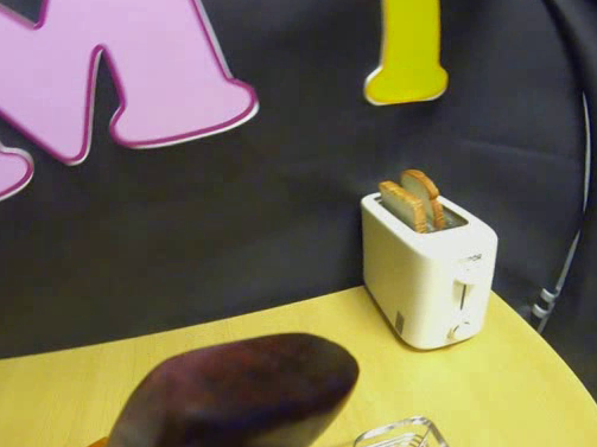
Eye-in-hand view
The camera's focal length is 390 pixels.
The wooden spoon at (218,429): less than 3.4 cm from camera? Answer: No
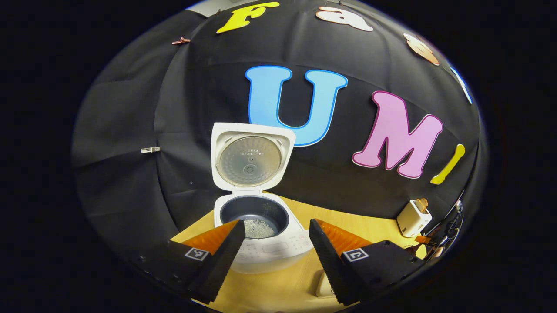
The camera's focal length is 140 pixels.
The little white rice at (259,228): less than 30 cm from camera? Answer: No
